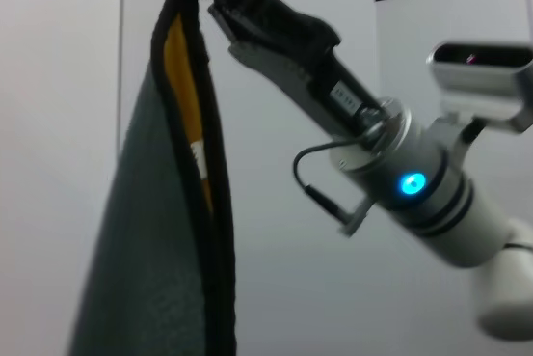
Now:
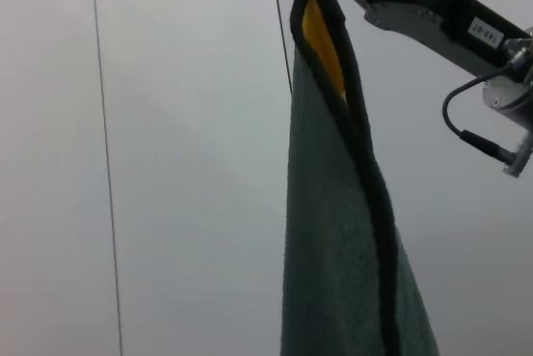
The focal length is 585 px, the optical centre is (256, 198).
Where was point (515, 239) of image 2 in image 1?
[295, 269]
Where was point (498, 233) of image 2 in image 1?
[282, 260]
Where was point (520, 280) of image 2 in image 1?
[291, 308]
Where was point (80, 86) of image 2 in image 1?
out of view
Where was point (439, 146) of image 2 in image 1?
[247, 165]
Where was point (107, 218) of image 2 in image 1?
out of view
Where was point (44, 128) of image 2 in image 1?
out of view
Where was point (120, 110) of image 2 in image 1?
out of view
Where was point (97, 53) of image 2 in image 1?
out of view
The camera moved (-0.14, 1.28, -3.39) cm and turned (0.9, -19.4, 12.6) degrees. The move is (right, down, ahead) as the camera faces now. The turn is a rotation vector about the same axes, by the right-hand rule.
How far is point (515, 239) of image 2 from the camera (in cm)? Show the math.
Same point in image 1: (295, 269)
Lens distortion: small
Without the rotation = (295, 269) rotated by (-0.9, 19.4, -12.6) degrees = (523, 251)
Shift in y = 251 - 239 = 12 px
Pixels from centre = 251 - 198 = 53 px
Depth = (focal length · move down - pixels from centre · move ahead) / shift = (585 · 1.28 - 53 · (-3.39)) / 12 = (748.8 - (-179.67)) / 12 = 928.47 / 12 = 77.4 cm
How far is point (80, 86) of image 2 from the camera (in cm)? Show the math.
Same point in image 1: out of view, so can't triangulate
Depth by eye ≈ 60.2 cm
